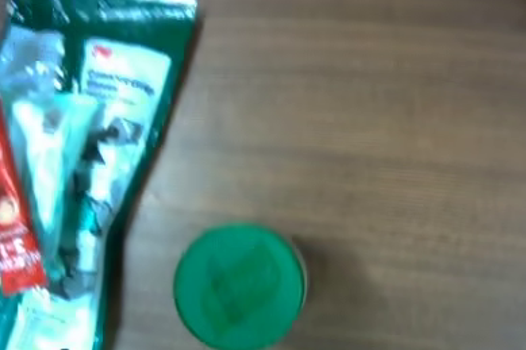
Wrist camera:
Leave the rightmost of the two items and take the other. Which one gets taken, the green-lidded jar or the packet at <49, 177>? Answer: The packet
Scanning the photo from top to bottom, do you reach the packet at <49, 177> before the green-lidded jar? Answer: Yes
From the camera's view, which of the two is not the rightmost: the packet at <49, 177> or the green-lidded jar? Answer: The packet
